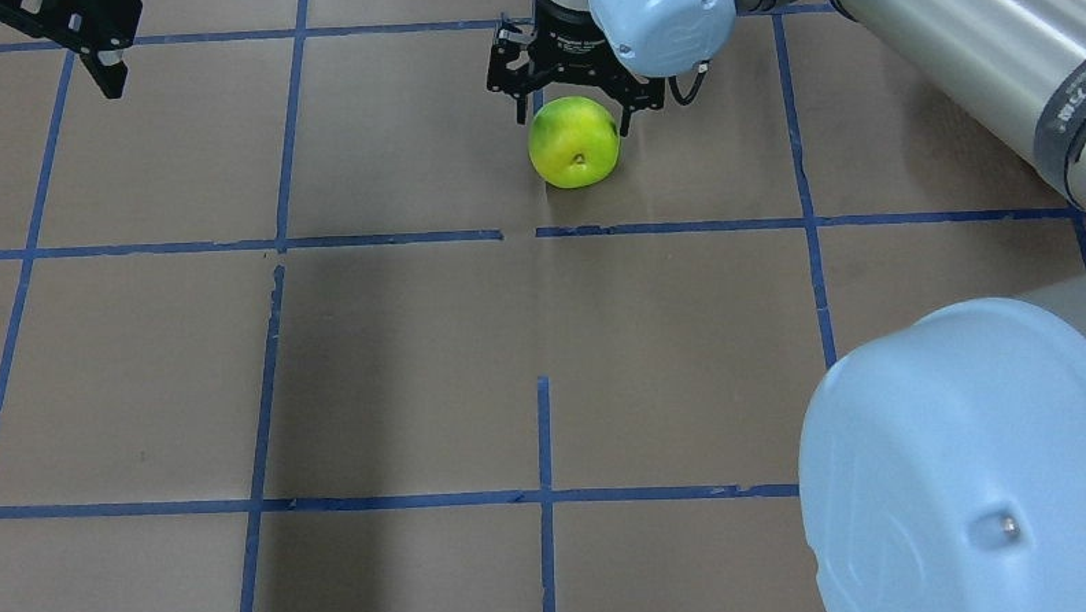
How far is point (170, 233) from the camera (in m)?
0.904
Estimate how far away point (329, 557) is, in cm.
77.3
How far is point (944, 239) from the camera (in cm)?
86.2
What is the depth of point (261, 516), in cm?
79.3
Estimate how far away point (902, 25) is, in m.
0.487
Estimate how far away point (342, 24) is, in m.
0.995
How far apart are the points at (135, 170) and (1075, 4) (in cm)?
81.1
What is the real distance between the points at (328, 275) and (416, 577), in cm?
27.9
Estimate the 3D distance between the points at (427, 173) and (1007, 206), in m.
0.533
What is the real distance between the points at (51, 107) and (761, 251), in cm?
72.1
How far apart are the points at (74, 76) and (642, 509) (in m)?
0.712
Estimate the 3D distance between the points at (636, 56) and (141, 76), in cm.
62.4
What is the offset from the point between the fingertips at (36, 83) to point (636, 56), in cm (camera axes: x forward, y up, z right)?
3.8, 2.2, 33.3
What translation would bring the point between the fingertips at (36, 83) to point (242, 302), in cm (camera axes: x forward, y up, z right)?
34.7, -14.0, 1.2
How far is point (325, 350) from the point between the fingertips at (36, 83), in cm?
38.2
